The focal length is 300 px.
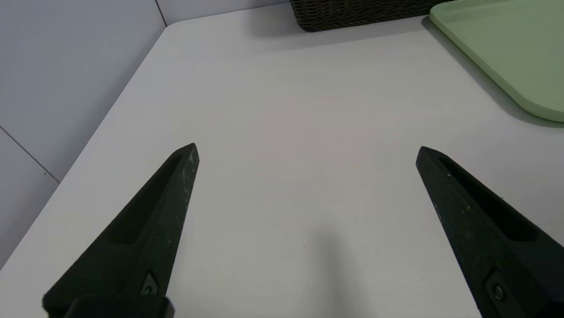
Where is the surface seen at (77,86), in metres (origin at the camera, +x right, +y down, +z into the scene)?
(-0.236, -0.084, 0.340)

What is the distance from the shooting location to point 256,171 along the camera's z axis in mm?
251

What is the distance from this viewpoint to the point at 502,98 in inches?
10.58

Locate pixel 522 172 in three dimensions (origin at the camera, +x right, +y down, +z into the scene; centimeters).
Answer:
(17.3, 1.0, 20.8)

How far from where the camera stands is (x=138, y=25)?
0.482 metres

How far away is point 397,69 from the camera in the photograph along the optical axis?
333mm

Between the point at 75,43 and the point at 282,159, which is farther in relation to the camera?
the point at 75,43

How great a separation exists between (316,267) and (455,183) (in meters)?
0.111

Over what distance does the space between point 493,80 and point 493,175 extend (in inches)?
5.23

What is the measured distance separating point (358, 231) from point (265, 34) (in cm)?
37.0

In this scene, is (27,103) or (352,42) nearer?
(27,103)

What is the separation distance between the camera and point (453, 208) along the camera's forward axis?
9.7cm

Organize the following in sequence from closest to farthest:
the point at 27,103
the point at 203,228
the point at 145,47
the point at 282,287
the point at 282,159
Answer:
the point at 282,287 → the point at 203,228 → the point at 282,159 → the point at 27,103 → the point at 145,47

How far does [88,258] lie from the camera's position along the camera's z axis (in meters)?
0.069

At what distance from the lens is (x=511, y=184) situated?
0.665 feet

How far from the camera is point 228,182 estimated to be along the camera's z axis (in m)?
0.247

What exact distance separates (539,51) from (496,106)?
11.4 cm

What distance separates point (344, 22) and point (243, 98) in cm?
20.8

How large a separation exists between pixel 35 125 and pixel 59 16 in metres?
0.134

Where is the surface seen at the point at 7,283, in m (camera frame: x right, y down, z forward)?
(-0.197, 0.089, 0.210)

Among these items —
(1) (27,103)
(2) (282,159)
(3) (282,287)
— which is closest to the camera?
(3) (282,287)

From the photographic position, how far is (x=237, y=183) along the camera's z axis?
24.5 centimetres
